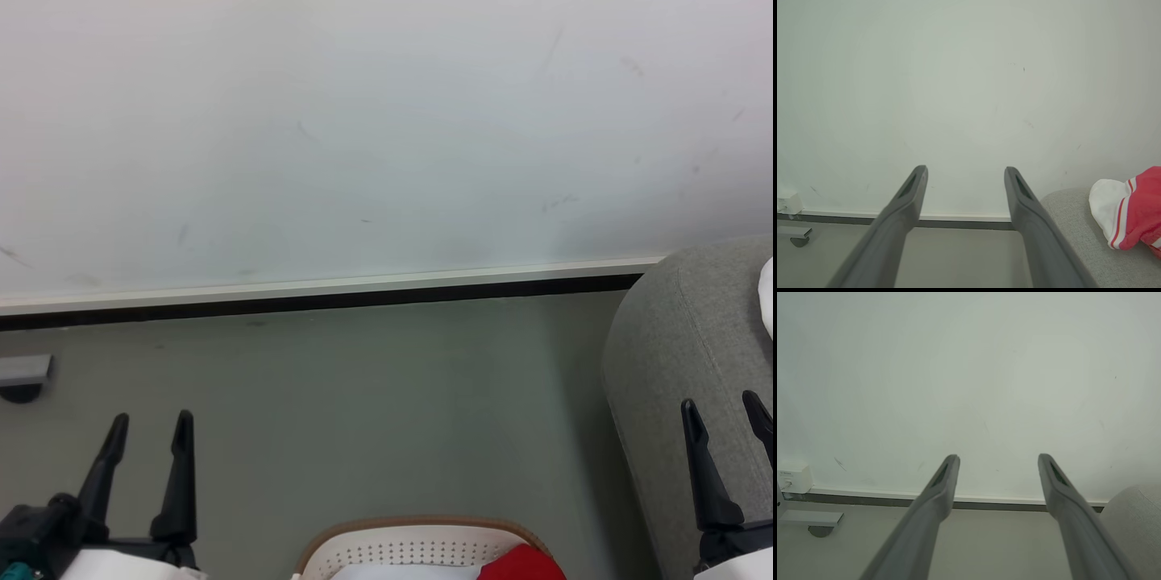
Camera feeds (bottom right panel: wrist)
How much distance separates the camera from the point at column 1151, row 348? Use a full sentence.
Relative to the camera, the point at column 1151, row 348 sits at a depth of 54.5 centimetres.
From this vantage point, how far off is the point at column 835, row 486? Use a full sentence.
The range from the camera to the point at column 835, row 486 is 74.0 centimetres.
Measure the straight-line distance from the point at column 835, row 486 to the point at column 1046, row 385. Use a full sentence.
The point at column 1046, row 385 lies at a distance from the point at column 835, row 486 of about 81.4 centimetres.
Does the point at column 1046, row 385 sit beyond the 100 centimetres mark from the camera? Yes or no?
No.
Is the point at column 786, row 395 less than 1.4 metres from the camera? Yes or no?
Yes.
